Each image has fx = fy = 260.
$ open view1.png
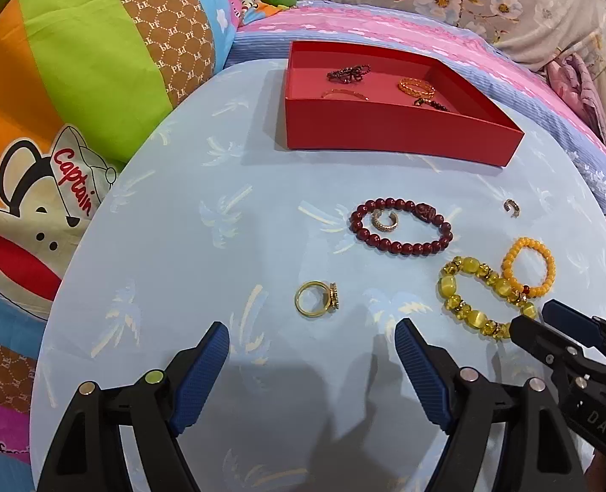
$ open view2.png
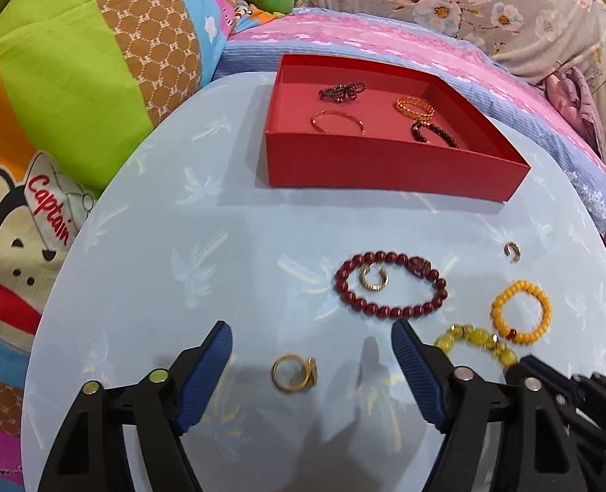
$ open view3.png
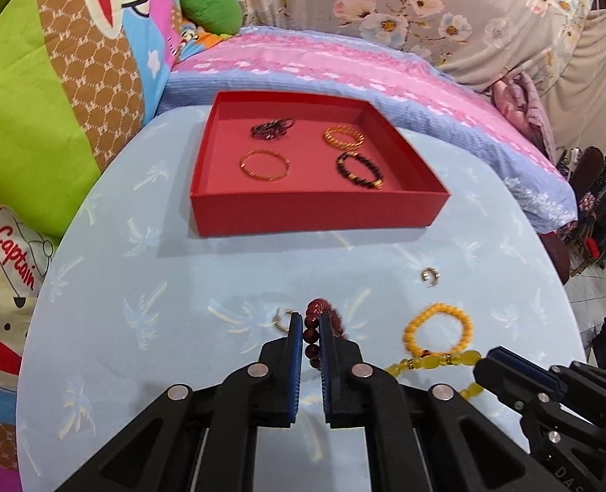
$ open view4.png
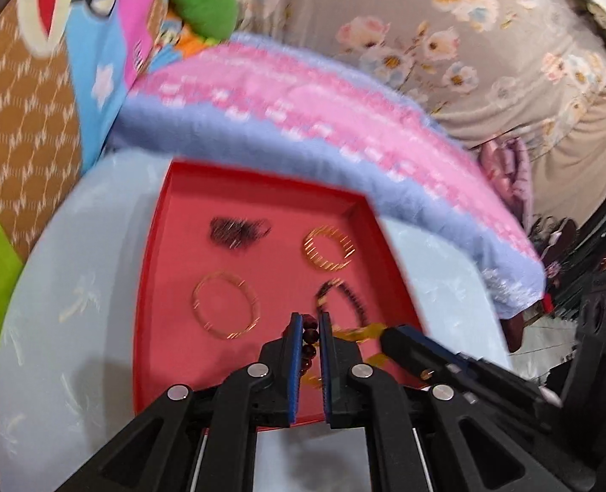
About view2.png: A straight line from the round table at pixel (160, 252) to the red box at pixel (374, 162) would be 162 mm long.
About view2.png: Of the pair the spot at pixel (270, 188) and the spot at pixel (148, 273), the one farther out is the spot at pixel (270, 188).
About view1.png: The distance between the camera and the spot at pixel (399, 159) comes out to 211 mm.
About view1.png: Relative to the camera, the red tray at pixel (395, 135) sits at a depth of 199 mm.
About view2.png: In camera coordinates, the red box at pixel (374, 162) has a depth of 177 mm.
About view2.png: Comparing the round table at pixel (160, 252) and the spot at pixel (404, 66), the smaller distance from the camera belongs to the round table at pixel (160, 252).
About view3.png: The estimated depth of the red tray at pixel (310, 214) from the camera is 218 mm.
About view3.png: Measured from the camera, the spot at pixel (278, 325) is 183 mm away.
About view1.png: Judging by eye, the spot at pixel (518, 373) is 111 mm from the camera.
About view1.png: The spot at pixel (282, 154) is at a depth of 212 mm.
